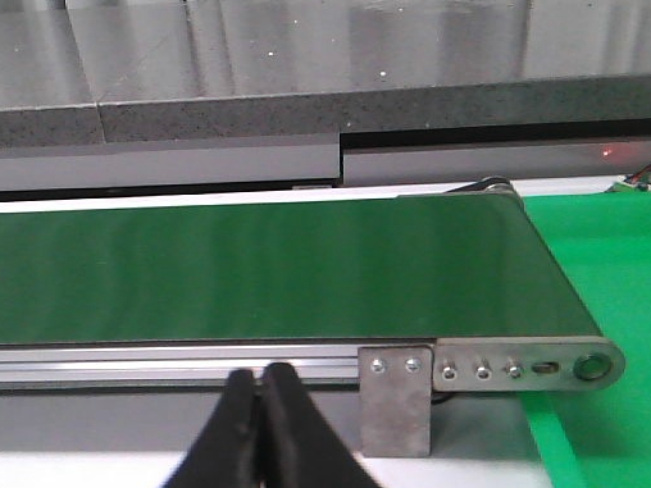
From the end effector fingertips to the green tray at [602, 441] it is 27.4 centimetres.
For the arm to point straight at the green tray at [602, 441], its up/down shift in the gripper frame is 13.5 centimetres down.
